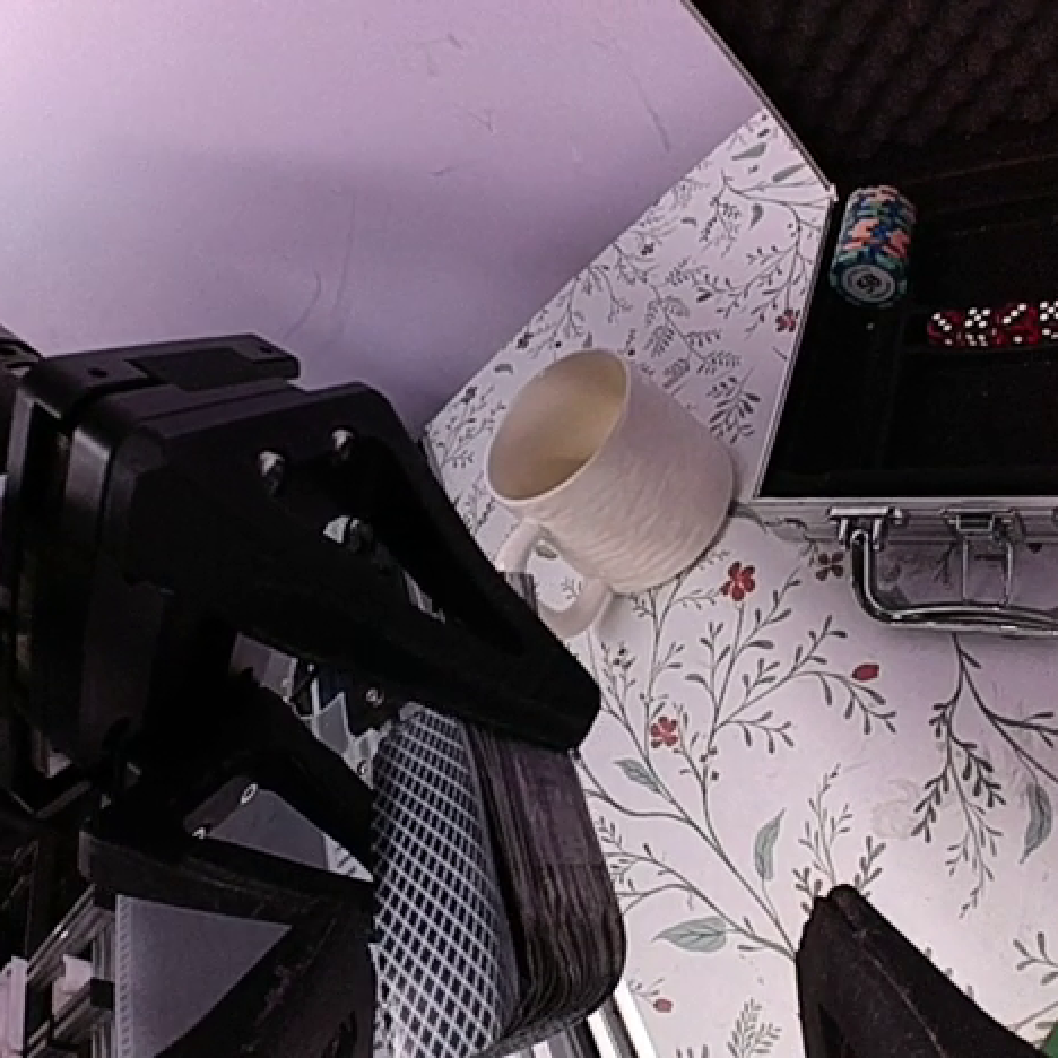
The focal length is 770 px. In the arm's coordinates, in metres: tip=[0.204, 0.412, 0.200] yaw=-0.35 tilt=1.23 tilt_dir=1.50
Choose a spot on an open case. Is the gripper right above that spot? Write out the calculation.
Open case: at (1025, 527)
Where the gripper would land: (586, 932)
Error right in the image ≈ 0.075 m
Error up in the image ≈ 0.142 m
Image right, in the arm's axes = (cos(yaw), sin(yaw)) = (cos(-0.35), sin(-0.35)) = (0.939, -0.343)
Image up, in the arm's axes = (-sin(yaw), cos(yaw)) = (0.343, 0.939)
Move = error right * image right + error up * image up = 0.075 * (0.939, -0.343) + 0.142 * (0.343, 0.939) = (0.119, 0.108) m
Goal = tip + move = (0.204, 0.412) + (0.119, 0.108) = (0.323, 0.520) m
Distance to move = sqrt(0.119^2 + 0.108^2) = 0.161 m
Lined up (within 0.02 m)? 0.161 >= 0.02, so no
